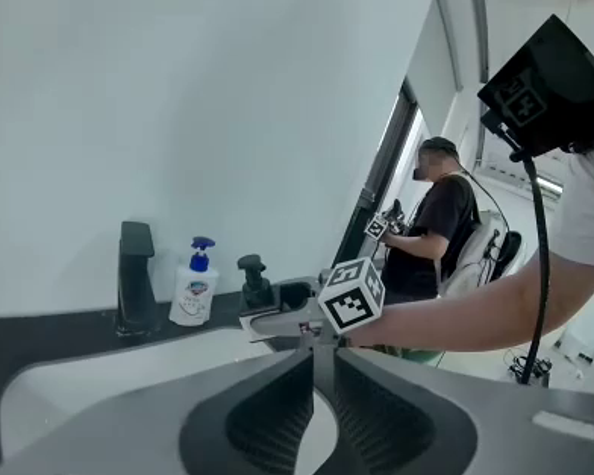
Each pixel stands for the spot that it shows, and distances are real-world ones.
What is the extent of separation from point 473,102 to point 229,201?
8.989 ft

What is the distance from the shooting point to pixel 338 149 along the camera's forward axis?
639 mm

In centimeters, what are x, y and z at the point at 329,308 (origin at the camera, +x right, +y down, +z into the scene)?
(4.3, 9.6, 29.6)

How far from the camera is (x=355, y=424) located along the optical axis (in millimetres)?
83

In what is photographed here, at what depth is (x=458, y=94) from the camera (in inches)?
71.50

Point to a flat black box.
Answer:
[553,91]

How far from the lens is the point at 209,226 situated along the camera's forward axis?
0.459 metres

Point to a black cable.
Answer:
(543, 264)

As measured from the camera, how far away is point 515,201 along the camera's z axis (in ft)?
9.909

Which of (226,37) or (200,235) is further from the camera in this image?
(200,235)

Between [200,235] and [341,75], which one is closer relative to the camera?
[200,235]

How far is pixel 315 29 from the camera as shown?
1.337 feet

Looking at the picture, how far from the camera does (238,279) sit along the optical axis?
571 mm

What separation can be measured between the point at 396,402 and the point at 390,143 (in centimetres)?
156.3

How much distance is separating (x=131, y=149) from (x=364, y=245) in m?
1.586

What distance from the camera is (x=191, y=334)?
0.392 meters

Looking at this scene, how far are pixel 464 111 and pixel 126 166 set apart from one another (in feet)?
9.057

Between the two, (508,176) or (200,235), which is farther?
(508,176)

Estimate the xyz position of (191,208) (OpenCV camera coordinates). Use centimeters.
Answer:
(-19.8, -5.4, 41.6)
